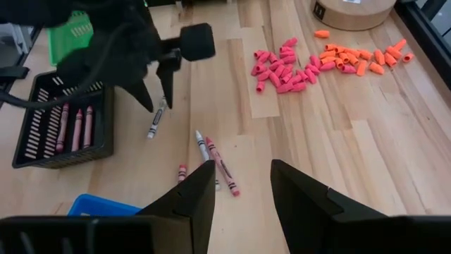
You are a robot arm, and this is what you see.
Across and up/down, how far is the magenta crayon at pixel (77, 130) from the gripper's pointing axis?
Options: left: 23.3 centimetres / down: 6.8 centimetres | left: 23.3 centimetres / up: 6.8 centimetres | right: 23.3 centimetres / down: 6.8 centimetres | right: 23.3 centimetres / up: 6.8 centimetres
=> left: 23.3 centimetres / down: 6.8 centimetres
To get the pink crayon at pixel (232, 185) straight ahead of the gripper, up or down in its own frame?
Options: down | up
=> down
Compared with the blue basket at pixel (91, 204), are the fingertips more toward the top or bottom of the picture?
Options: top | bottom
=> top
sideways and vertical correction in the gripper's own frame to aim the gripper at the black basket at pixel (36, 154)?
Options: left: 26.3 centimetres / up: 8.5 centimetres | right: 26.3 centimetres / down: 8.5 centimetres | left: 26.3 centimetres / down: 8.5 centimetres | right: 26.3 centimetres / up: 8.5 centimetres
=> left: 26.3 centimetres / down: 8.5 centimetres
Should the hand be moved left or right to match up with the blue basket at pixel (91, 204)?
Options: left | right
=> left
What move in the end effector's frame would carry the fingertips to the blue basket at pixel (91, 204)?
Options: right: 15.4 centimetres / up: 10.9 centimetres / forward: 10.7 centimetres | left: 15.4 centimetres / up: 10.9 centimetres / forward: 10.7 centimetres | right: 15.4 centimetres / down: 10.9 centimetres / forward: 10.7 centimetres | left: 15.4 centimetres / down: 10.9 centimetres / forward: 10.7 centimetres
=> left: 15.4 centimetres / down: 10.9 centimetres / forward: 10.7 centimetres
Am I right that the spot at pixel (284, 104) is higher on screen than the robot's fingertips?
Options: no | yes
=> yes
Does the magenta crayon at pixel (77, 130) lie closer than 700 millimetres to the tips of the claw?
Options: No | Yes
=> Yes
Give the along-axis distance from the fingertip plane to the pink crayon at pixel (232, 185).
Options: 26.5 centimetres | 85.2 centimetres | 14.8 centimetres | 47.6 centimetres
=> 14.8 centimetres
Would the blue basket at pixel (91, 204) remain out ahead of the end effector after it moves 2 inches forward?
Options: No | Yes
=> Yes
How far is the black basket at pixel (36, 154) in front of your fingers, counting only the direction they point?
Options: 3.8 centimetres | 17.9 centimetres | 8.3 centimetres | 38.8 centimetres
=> 17.9 centimetres
